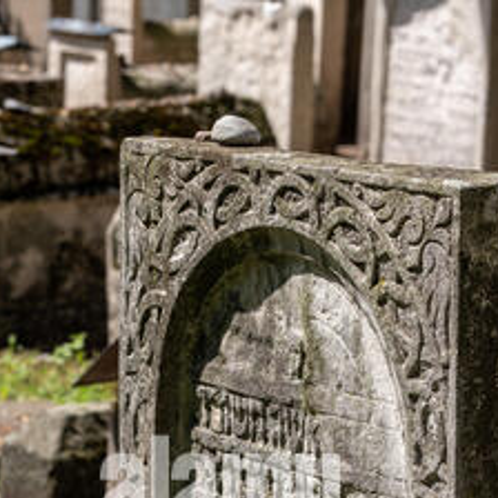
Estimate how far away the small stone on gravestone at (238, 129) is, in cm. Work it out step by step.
Edges: (209, 133), (261, 135)
Real size ≈ 11.3 cm
Apparent size = √((261 - 209)² + (135 - 133)²) = 52 px
Focal length ≈ 2840 px
Depth = focal length · real size / apparent size = 2840 · 11.3 / 52 = 617.2 cm
